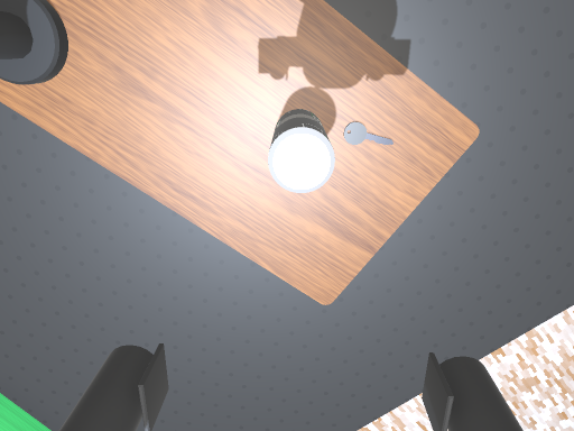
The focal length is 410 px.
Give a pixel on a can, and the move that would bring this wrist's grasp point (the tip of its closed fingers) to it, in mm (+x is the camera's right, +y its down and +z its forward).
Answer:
[301, 153], offset (9, -88, 209)

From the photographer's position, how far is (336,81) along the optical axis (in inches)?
16.67

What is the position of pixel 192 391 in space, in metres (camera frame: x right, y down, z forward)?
(-0.133, 0.247, 0.573)

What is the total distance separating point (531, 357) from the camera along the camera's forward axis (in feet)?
5.368

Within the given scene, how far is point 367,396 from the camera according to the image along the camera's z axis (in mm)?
573

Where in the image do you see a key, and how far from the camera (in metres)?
(361, 135), 0.439 metres

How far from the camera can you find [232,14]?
40.2 cm

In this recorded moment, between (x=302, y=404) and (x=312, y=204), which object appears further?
(x=302, y=404)

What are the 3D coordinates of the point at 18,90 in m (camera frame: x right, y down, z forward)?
(-0.284, -0.132, 0.431)

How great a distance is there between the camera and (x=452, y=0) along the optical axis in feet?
1.298

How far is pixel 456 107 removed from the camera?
0.431 metres

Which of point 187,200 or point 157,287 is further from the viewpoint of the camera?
point 157,287

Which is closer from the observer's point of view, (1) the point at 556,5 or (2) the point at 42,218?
(1) the point at 556,5

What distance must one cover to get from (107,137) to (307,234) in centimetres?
25.0

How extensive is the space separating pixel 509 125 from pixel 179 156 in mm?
360

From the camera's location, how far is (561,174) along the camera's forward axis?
456mm

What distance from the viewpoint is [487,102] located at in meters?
0.429

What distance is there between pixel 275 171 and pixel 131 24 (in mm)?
230

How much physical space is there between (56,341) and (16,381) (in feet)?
0.320
